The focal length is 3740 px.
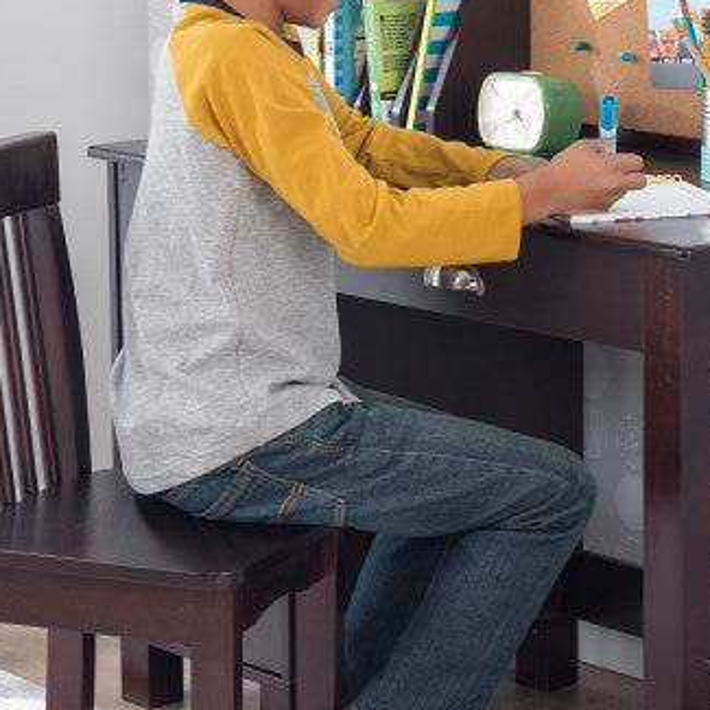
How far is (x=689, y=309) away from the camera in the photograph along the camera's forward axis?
325cm

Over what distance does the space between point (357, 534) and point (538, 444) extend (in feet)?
1.48

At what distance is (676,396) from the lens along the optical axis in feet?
10.8

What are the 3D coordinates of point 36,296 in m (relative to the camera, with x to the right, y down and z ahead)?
(-0.30, -0.06, 3.57)

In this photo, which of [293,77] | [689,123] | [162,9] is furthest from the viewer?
[162,9]

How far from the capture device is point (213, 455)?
337cm

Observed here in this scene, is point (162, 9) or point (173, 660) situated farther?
point (162, 9)

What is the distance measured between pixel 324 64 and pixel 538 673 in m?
0.74

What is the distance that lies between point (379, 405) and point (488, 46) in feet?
2.42

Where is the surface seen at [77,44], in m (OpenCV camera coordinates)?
(-0.38, -0.42, 5.07)

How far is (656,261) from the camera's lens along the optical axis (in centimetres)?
326

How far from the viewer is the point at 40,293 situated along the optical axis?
3.58 m

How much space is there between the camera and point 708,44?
149 inches

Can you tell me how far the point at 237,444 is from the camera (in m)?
3.36

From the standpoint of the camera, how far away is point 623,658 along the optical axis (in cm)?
437

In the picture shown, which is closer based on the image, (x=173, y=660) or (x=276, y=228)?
(x=276, y=228)

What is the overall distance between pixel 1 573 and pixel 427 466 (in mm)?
406

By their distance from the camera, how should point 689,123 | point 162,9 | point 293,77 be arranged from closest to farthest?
1. point 293,77
2. point 689,123
3. point 162,9

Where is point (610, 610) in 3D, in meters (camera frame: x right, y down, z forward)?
(0.29, 0.29, 4.19)

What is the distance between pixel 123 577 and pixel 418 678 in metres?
0.44

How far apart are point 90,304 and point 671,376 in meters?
2.02

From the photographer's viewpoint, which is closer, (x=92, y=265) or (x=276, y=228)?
(x=276, y=228)

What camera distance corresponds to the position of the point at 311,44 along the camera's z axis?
425 centimetres
